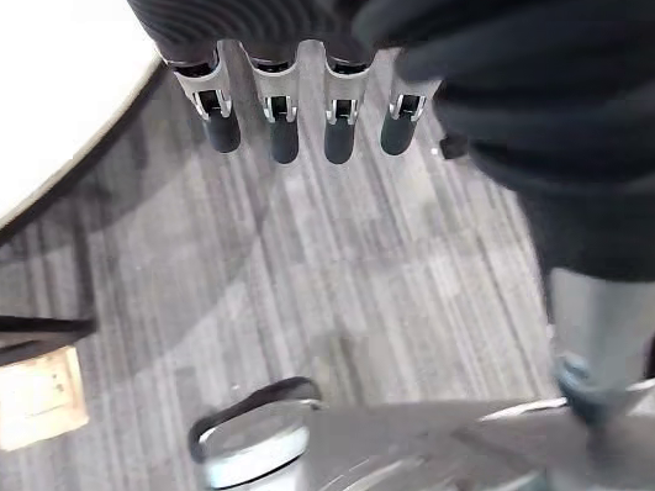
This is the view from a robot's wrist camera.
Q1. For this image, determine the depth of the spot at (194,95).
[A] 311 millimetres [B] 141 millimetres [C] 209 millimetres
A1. B

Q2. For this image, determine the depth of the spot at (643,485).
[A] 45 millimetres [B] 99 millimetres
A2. B

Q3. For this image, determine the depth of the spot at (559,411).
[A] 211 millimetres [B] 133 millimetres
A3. B

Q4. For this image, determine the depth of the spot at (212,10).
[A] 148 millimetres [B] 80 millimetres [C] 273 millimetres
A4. B

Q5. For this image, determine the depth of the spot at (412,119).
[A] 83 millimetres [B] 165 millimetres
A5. B

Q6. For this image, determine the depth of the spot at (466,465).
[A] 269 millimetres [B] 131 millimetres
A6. B

